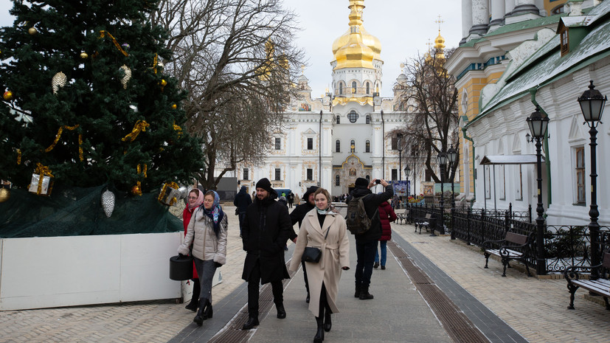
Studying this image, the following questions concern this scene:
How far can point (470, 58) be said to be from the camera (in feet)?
93.7

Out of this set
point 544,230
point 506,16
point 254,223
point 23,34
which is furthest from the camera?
point 506,16

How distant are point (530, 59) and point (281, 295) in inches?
708

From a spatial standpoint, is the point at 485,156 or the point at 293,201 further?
the point at 293,201

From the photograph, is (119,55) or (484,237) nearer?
(119,55)

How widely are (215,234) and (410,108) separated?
2348 inches

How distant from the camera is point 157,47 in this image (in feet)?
28.4

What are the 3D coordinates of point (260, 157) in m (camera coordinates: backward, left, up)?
(-26.05, 2.23, 0.71)

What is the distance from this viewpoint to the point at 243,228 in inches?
254

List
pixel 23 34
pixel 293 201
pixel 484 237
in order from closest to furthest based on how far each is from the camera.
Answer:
pixel 23 34 < pixel 484 237 < pixel 293 201

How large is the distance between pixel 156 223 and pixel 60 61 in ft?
9.09

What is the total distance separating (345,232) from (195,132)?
14510mm

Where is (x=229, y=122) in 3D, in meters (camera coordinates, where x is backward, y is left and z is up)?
(-20.67, 3.01, 1.94)

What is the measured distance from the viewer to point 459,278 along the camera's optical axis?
10000mm

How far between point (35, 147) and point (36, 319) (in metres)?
2.40

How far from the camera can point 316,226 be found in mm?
6121

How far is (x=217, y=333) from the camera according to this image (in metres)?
6.00

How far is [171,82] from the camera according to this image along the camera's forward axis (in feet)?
28.0

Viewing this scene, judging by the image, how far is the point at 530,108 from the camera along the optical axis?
1641cm

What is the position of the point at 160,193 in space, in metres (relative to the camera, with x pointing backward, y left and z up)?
(-7.99, 2.23, -0.34)

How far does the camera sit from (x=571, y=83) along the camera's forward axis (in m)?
13.1

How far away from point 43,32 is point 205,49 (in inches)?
559
